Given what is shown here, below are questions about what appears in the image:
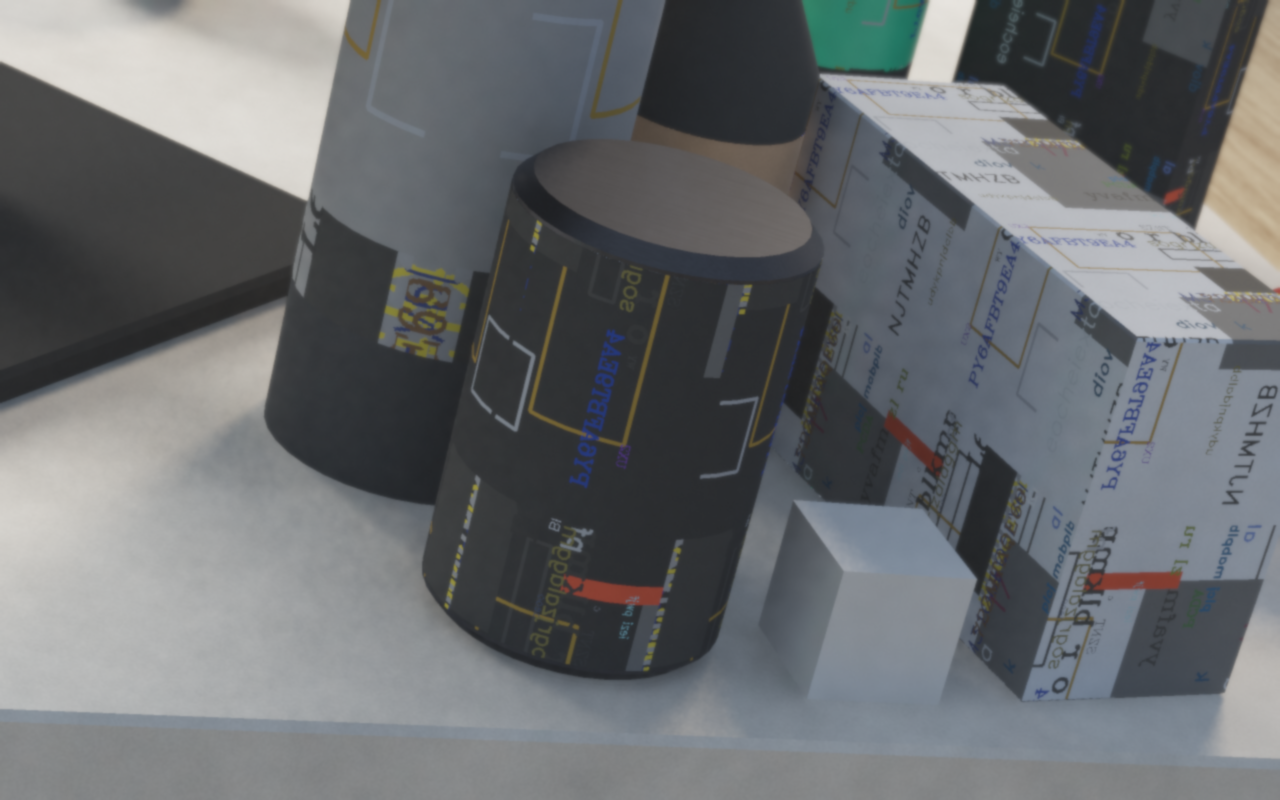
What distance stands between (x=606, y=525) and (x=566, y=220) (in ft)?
0.235

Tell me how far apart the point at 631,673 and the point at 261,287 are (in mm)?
202

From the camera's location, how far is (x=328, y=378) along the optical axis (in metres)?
0.876

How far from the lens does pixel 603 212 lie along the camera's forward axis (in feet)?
2.573

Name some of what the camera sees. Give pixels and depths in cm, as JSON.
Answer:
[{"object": "box", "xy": [1038, 386], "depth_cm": 85.4}]

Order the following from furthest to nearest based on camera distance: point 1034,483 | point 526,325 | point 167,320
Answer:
point 167,320
point 1034,483
point 526,325

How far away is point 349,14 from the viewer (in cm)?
86.1

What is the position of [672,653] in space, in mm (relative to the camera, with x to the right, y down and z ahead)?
(8, 60, 821)

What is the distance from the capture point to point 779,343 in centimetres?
79.5

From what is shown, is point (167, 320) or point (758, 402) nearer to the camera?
point (758, 402)

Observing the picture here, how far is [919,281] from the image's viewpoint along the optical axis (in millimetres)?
900

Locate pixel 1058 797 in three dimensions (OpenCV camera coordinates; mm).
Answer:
(101, 96, 846)

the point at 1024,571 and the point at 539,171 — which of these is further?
the point at 1024,571

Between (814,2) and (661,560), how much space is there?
0.384m

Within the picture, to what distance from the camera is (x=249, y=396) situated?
915mm

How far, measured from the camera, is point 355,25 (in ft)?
2.803

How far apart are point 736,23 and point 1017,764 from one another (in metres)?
0.207

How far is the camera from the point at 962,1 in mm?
1412
